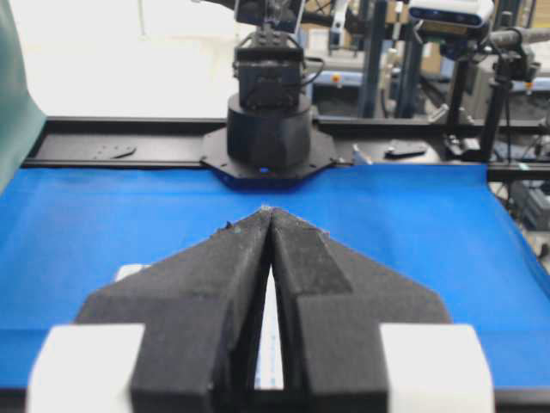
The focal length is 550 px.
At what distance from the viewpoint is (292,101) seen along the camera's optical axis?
74.5 cm

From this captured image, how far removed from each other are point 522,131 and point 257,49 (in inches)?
19.91

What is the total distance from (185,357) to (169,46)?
3.996 m

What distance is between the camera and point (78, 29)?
3.625 meters

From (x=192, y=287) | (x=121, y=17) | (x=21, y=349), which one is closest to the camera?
(x=192, y=287)

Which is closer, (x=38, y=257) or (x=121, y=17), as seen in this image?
(x=38, y=257)

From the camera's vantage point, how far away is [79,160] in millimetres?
836

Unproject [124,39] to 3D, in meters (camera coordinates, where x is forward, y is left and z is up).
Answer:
(3.728, 0.966, 1.144)

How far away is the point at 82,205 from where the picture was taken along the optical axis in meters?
0.733

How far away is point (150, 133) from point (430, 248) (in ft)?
1.678

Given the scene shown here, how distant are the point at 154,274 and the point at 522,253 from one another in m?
0.647

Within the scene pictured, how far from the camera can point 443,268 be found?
0.634m

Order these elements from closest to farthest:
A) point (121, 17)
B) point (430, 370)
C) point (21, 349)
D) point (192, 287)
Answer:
point (430, 370)
point (192, 287)
point (21, 349)
point (121, 17)

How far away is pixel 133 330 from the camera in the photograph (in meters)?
0.082

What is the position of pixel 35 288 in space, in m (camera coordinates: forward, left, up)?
(0.591, 0.249, -0.090)

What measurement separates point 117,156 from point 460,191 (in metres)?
0.523

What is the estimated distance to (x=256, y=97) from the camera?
2.421 ft

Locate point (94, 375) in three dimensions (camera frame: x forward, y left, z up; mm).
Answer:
(74, 23, -23)

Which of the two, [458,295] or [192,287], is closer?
[192,287]

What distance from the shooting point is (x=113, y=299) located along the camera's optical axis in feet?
0.294

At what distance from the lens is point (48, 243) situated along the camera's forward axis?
66.0 cm

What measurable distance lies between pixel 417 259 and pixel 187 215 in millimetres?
293

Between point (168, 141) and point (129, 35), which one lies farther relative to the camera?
point (129, 35)
